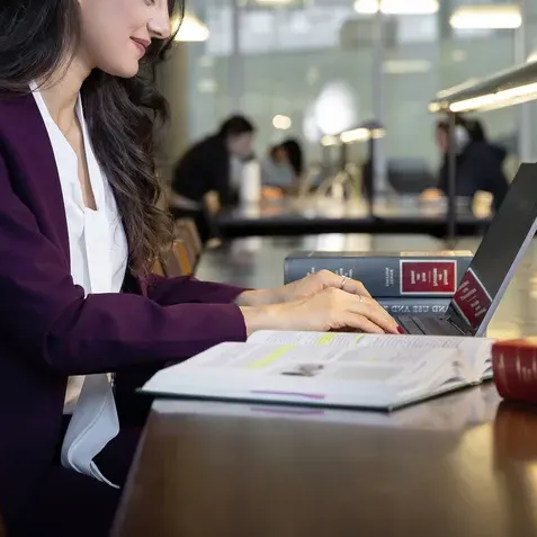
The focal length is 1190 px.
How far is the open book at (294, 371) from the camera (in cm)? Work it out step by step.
Edge pixels: (169, 366), (491, 377)
Actual size ≈ 31.7 cm
Size in the image = sqrt((491 - 169)^2 + (377 - 366)^2) = 322 px
Depth = focal length * actual size / size in the image = 1190 * 31.7 / 322 = 117.2 cm
